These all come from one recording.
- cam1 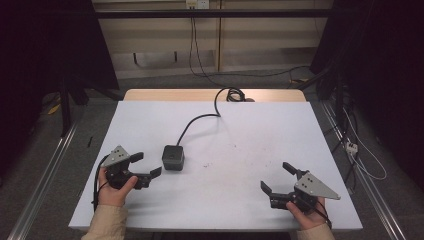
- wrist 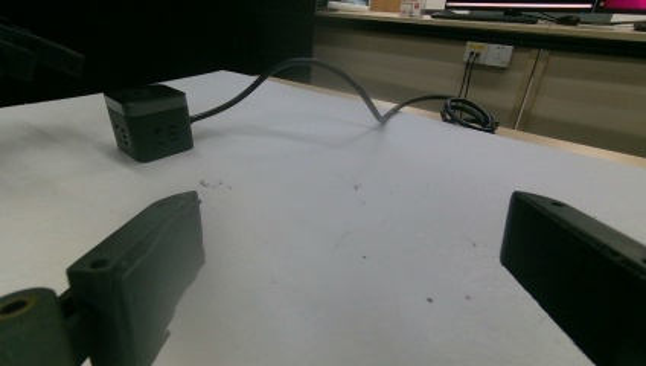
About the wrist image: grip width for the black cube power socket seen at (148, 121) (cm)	7.0
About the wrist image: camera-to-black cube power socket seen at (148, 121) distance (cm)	29.9
